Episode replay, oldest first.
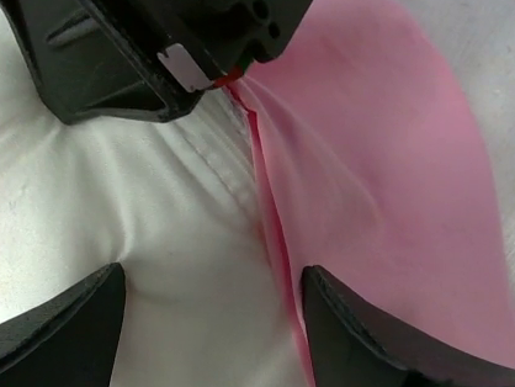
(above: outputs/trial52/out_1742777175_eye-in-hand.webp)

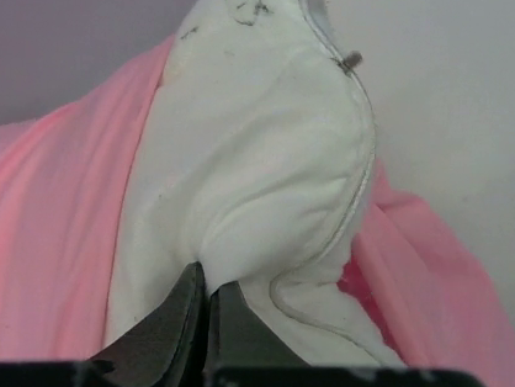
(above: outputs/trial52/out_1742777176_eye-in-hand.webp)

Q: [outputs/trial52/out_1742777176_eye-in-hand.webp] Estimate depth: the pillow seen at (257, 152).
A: ~6.0 inches
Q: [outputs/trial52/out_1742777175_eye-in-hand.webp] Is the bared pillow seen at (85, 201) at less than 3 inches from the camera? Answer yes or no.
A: no
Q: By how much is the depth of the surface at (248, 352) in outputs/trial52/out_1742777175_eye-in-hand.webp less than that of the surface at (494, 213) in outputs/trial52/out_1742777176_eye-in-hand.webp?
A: 12.9 inches
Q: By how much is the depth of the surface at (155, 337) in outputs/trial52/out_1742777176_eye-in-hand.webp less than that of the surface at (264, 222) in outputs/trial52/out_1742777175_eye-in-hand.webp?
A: 2.2 inches
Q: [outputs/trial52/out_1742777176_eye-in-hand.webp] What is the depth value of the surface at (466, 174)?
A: ~19.2 inches
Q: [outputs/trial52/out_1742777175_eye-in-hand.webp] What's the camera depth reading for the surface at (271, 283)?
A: ~5.9 inches
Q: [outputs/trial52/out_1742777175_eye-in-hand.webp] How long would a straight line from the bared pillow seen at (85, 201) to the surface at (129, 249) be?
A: ~0.7 inches
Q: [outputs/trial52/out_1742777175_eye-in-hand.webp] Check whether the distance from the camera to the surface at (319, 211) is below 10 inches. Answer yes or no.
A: yes
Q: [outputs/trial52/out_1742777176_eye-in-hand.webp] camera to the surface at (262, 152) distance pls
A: ~6.0 inches
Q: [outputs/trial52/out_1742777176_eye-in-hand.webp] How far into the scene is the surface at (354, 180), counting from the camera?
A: ~6.0 inches
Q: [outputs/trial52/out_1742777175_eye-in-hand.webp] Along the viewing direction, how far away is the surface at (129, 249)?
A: ~5.4 inches
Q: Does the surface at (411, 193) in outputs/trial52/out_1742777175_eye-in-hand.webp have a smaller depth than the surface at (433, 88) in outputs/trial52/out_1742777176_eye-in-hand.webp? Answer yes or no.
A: yes
